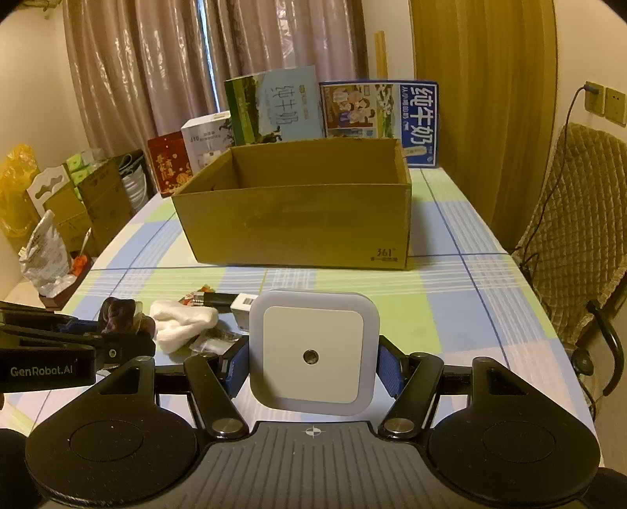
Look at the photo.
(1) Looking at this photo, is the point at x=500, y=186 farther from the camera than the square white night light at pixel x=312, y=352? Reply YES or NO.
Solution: YES.
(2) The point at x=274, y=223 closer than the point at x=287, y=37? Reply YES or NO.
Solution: YES.
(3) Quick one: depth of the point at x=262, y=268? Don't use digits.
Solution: Seventeen inches.
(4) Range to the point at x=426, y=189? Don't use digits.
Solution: Twenty-three inches.
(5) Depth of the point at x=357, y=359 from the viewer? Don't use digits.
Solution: Five inches.
